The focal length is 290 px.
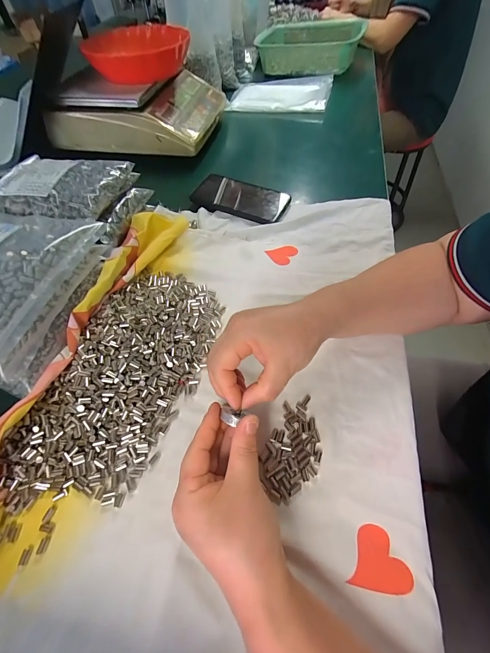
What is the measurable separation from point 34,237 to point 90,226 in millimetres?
58

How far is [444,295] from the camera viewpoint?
11.58 inches

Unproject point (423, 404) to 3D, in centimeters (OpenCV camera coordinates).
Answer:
(27.1, 11.8, 43.8)

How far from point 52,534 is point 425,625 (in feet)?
0.965

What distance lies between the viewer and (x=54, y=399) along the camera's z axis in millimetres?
294

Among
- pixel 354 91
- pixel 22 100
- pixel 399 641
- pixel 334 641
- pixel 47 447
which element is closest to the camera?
pixel 334 641

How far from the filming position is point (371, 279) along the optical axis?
280 mm

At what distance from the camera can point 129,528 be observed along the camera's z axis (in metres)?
0.245

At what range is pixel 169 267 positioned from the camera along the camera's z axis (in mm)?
417

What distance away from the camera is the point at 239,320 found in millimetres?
235

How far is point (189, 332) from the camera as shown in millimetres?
347

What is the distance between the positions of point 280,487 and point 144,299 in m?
0.271

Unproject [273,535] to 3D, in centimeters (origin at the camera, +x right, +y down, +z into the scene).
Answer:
(1.9, 13.7, 18.9)

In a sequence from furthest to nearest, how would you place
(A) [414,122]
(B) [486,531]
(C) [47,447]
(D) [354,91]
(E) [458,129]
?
(E) [458,129] > (A) [414,122] > (D) [354,91] > (B) [486,531] > (C) [47,447]

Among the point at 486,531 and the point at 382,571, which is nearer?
the point at 382,571

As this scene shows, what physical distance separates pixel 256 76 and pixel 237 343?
1.049 meters

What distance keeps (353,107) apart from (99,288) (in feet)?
3.336

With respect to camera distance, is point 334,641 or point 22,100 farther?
point 22,100

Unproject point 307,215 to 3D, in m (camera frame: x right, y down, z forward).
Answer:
(0.099, -0.177, 0.458)

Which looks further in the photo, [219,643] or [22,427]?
[22,427]

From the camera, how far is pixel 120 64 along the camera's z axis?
0.532 metres

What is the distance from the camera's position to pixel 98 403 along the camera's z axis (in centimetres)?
29.0

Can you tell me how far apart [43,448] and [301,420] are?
248 millimetres
